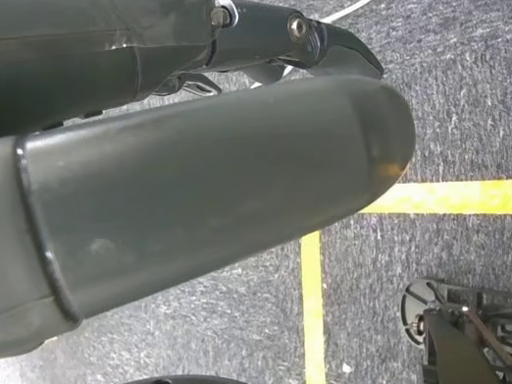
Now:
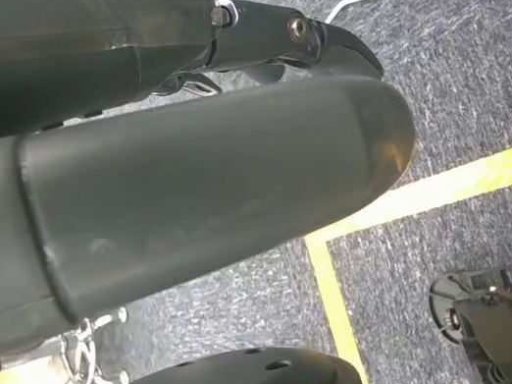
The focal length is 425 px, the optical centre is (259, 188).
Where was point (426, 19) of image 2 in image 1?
[483, 18]
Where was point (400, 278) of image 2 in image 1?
[381, 269]
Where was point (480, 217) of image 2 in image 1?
[474, 235]
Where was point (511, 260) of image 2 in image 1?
[490, 284]
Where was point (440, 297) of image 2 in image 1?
[414, 298]
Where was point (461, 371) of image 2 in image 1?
[412, 366]
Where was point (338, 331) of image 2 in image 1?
[309, 299]
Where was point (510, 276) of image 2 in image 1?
[485, 298]
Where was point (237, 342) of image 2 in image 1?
[212, 282]
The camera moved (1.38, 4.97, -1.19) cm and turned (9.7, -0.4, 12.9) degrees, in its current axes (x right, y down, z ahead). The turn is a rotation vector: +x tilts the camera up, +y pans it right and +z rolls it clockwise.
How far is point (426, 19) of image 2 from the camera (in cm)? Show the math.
In image 1: (483, 18)
Lens distortion: small
With the camera's turn undone = (483, 18) rotated by (-9.7, 0.4, -12.9) degrees = (440, 53)
Disparity in y = 53 - 19 = 34 px
Pixels from centre = 53 - 188 = -135 px
Depth = (focal length * move down - pixels from centre * move ahead) / disparity = (425 * 4.97 - (-135) * (-1.19)) / 34 = (2112.25 - 160.65) / 34 = 1951.6 / 34 = 57.4 cm
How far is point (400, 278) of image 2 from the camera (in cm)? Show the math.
In image 1: (381, 269)
Lens distortion: small
With the camera's turn undone = (381, 269) rotated by (-9.7, 0.4, -12.9) degrees = (413, 315)
Disparity in y = 315 - 278 = 37 px
Pixels from centre = 315 - 188 = 127 px
Depth = (focal length * move down - pixels from centre * move ahead) / disparity = (425 * 4.97 - 127 * (-1.19)) / 37 = (2112.25 - (-151.13)) / 37 = 2263.38 / 37 = 61.2 cm
